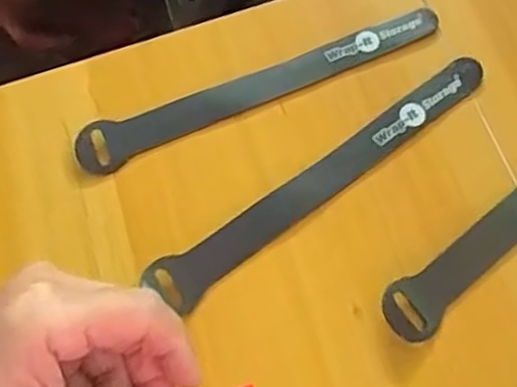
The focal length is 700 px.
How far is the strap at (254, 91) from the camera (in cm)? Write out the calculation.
Endpoints: (78, 160), (430, 9)
True size ≈ 20.2 cm
Apparent size = √((430 − 78)² + (160 − 9)²) = 383 px
Depth = focal length × true size ÷ apparent size = 700 × 20.2 ÷ 383 = 36.9 cm
